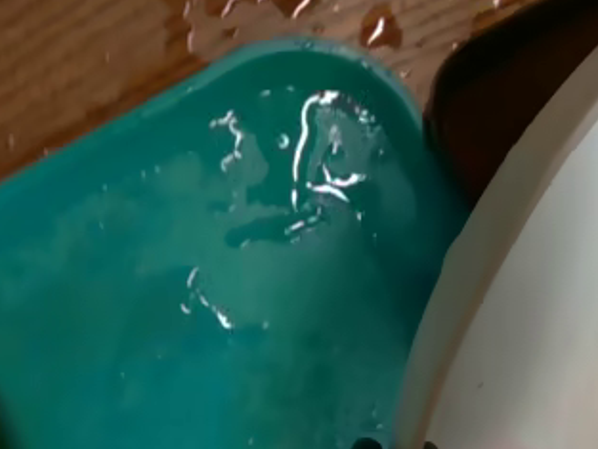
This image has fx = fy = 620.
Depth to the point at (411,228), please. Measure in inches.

Its depth is about 9.1 in.

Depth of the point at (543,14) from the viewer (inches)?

The camera is 8.8 in from the point at (543,14).

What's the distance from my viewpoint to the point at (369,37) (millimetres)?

Maybe 233 mm.

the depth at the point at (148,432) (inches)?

Estimated at 9.8 in.

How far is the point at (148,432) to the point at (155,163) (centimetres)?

My estimate is 10.4 cm.

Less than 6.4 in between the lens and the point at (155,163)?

No

